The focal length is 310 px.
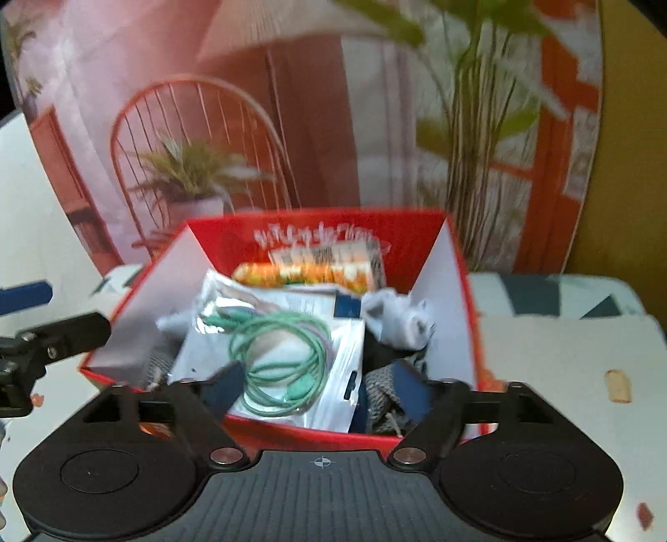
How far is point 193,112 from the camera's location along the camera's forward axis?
0.443 metres

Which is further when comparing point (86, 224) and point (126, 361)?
point (86, 224)

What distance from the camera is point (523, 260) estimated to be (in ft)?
1.598

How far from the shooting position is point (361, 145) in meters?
0.443

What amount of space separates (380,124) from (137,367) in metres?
0.446

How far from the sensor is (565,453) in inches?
1.80

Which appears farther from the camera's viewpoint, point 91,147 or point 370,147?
point 91,147

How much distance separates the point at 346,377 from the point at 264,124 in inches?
16.08

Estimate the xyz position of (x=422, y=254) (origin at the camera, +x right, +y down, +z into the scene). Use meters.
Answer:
(0.111, -0.040, 0.332)

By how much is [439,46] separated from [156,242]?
718 millimetres

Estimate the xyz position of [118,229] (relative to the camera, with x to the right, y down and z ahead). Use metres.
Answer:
(-0.537, -0.161, 0.687)

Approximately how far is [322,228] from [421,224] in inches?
4.17

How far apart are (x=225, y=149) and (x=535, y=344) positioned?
0.556 metres

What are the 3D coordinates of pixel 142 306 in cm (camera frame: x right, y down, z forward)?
(-18.6, 1.6, 28.8)

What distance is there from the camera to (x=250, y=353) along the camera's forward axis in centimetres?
25.8

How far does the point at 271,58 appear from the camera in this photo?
0.362 metres

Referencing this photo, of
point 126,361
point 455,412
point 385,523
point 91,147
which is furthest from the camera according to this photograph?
point 91,147

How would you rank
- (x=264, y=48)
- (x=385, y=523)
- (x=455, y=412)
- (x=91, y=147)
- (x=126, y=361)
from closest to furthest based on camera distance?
(x=385, y=523) < (x=455, y=412) < (x=126, y=361) < (x=264, y=48) < (x=91, y=147)

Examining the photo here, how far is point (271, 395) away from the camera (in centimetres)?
23.4

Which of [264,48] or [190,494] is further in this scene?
[264,48]

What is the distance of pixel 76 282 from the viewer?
938mm

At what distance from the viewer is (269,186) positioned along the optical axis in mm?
529

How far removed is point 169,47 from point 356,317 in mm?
521
